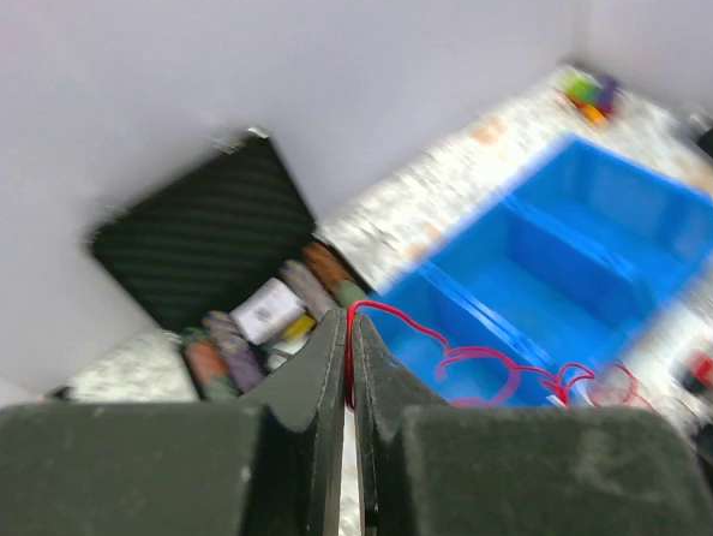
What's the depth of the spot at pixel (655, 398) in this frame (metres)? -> About 0.553 m.
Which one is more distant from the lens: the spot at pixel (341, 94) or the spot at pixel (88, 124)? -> The spot at pixel (341, 94) is further.
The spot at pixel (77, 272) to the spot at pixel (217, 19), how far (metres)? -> Close to 0.412 m.
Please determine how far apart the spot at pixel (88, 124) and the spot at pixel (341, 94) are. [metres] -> Around 0.361 m.
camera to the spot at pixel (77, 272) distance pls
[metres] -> It's 0.691 m away.
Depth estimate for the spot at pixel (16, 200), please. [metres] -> 0.589 m.
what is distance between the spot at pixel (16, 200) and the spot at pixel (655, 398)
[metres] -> I get 0.824 m.
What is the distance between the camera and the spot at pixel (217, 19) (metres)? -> 0.585 m.
